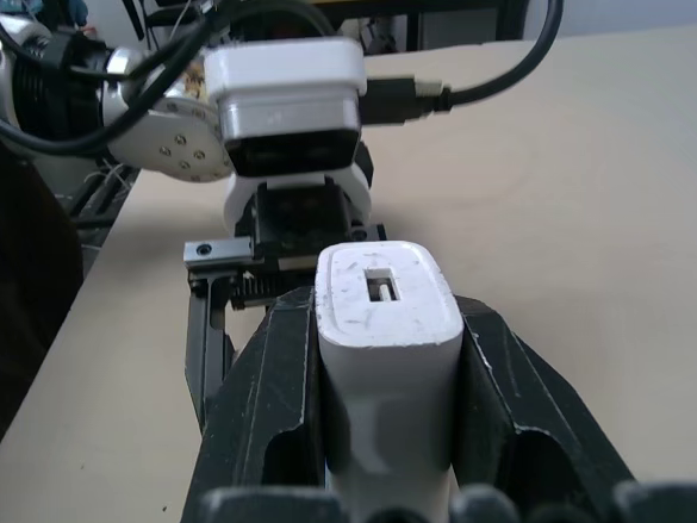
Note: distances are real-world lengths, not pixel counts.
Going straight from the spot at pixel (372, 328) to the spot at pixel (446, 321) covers 1.1 cm.
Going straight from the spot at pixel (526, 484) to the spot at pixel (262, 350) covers 4.0 cm.
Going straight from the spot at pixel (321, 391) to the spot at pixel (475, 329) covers 2.6 cm.
